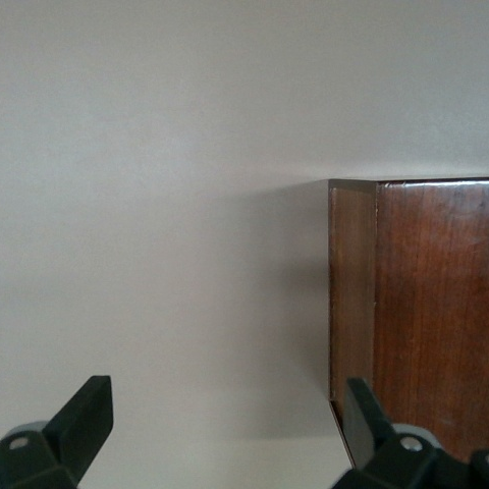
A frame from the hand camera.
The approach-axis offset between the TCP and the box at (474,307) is 210mm.
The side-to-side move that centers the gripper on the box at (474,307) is 221mm right.
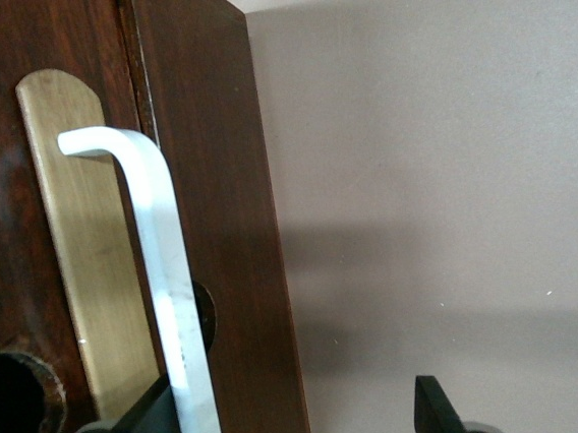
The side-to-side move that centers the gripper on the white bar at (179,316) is 37mm left.
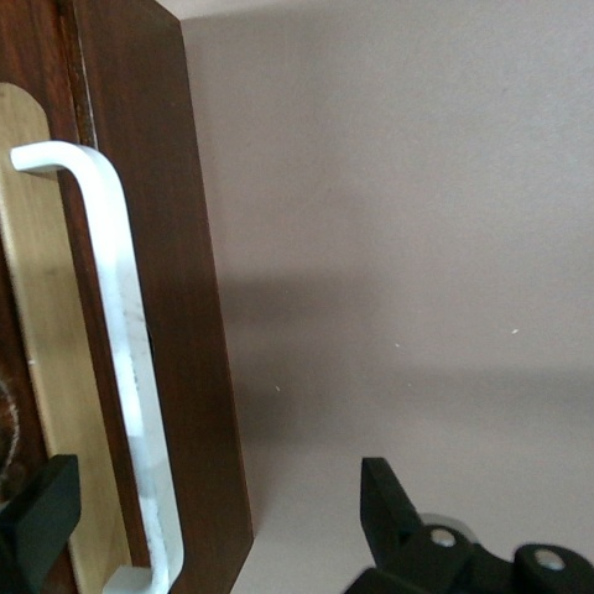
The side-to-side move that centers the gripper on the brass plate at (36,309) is 59mm left.
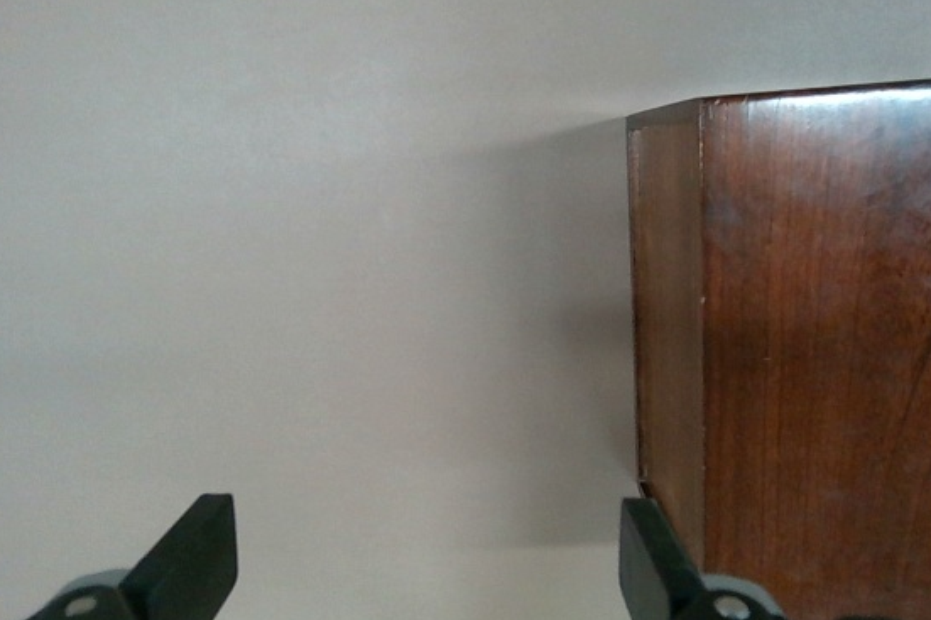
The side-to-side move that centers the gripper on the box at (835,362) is 226mm right.
